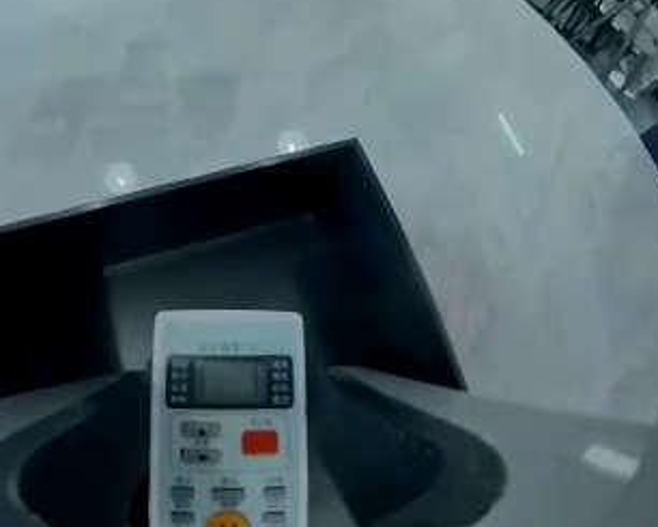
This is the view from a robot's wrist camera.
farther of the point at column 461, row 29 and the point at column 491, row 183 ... The point at column 461, row 29.
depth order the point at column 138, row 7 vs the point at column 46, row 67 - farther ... The point at column 138, row 7.
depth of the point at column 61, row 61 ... 0.140 m.
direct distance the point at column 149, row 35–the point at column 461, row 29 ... 0.261 m.
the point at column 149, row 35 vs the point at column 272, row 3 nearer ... The point at column 149, row 35.
